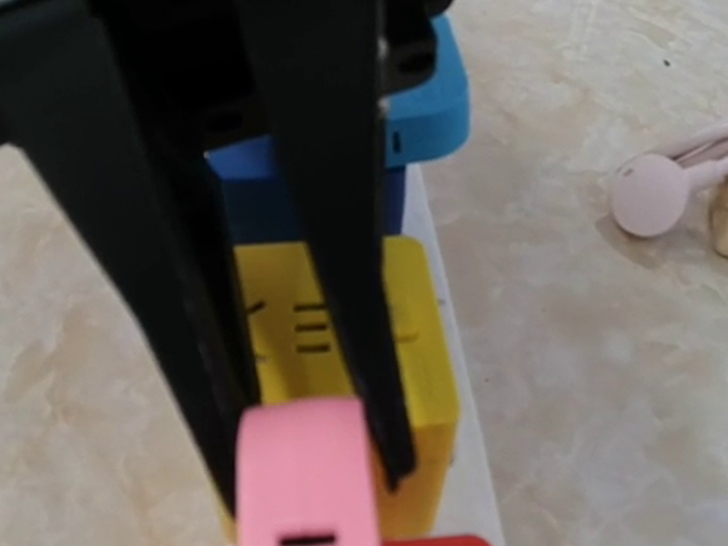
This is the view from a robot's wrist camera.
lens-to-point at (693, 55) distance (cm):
47.1
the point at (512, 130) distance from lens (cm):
39.2
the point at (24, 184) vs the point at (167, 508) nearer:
point at (167, 508)
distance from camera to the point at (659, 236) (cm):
34.4
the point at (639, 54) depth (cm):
46.5
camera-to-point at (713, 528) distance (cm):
24.2
